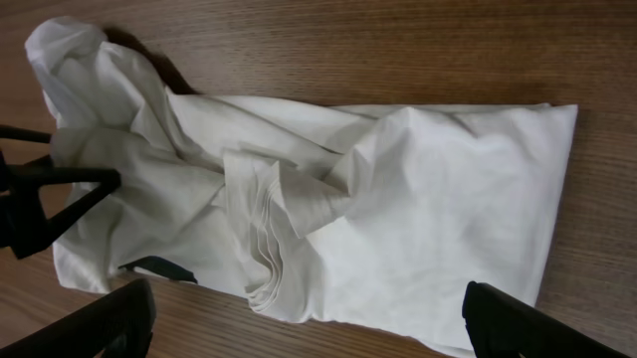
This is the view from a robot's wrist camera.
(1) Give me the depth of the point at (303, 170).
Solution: The point at (303, 170) sits about 24.5 centimetres away.
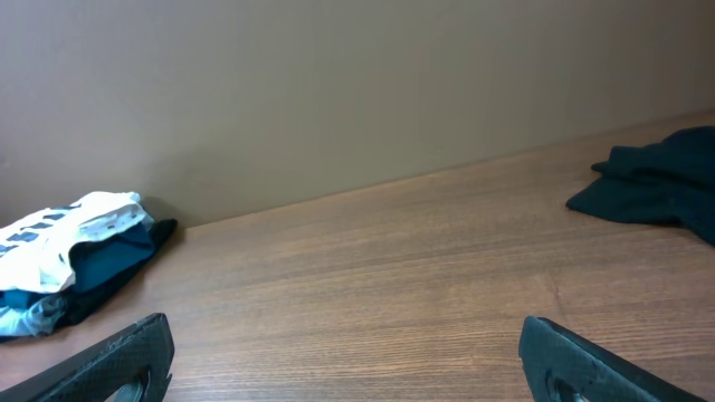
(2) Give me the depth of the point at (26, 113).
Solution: The point at (26, 113) sits about 67.1 centimetres away.
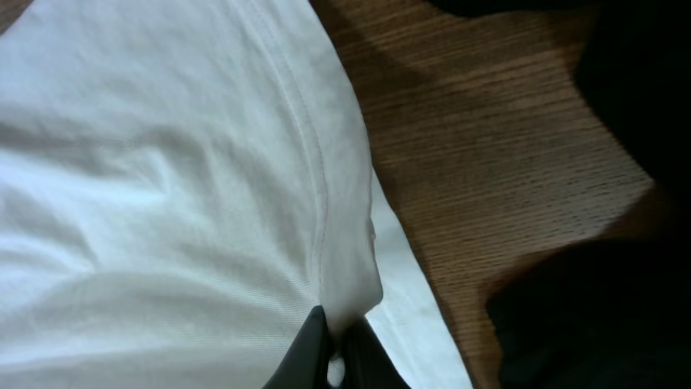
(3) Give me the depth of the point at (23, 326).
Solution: The point at (23, 326) sits about 20.5 centimetres away.
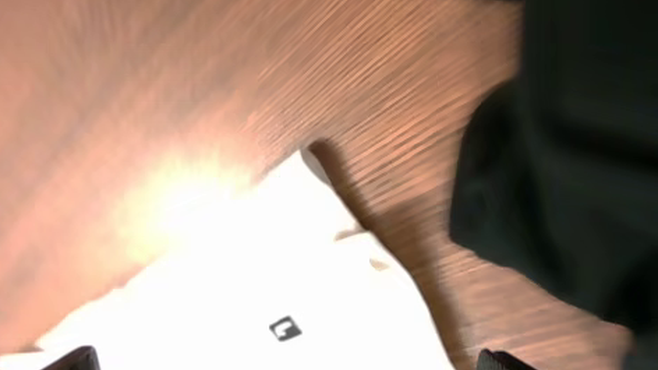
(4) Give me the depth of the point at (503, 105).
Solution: The point at (503, 105) sits about 18.1 centimetres away.
